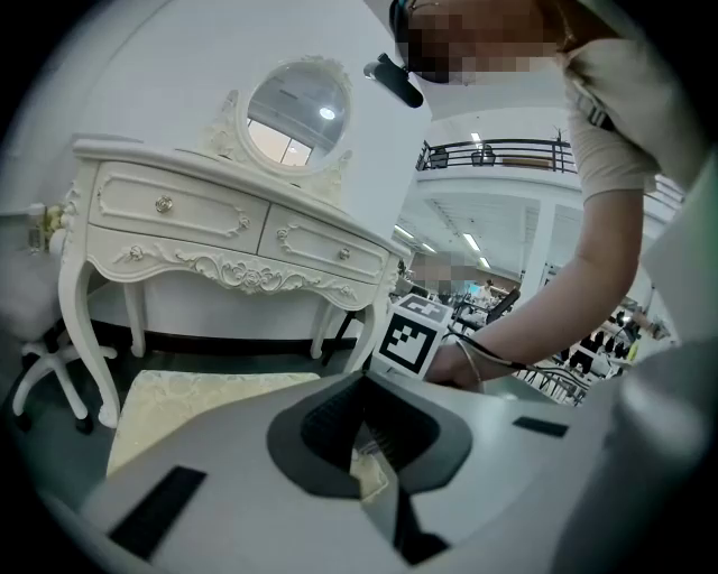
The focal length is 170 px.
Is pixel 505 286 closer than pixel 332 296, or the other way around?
pixel 332 296

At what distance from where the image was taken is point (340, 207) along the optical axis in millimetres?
798

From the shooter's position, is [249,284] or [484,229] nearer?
[249,284]

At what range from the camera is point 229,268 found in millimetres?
304

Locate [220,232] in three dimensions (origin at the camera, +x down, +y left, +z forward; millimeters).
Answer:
(-109, 276, 275)

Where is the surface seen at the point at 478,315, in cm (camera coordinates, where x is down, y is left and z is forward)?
(34.6, -143.3, 175.8)

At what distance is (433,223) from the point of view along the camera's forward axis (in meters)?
4.203

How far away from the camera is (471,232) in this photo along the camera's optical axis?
3853 millimetres

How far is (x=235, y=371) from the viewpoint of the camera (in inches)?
25.77

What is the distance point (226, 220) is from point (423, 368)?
412mm

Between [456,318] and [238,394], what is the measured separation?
2.007 m

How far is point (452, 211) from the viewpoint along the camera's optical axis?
3.341 m

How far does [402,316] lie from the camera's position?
0.574 ft

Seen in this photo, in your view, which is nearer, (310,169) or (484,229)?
(310,169)

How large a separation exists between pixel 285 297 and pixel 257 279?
0.513 m

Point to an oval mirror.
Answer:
[297, 105]

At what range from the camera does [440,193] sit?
2669mm

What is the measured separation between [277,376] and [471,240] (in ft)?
16.892
